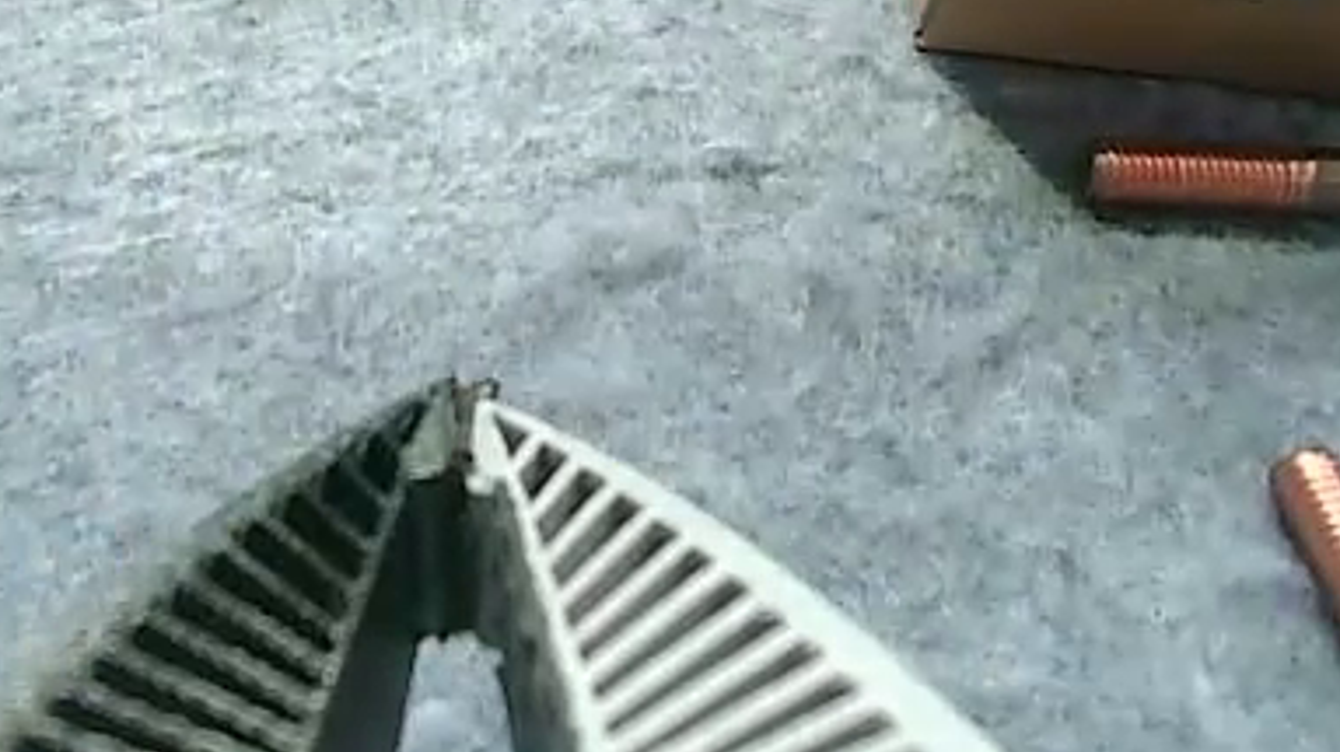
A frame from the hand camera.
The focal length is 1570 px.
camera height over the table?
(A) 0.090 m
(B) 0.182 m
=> B
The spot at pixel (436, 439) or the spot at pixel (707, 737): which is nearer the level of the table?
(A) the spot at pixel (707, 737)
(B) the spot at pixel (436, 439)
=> B
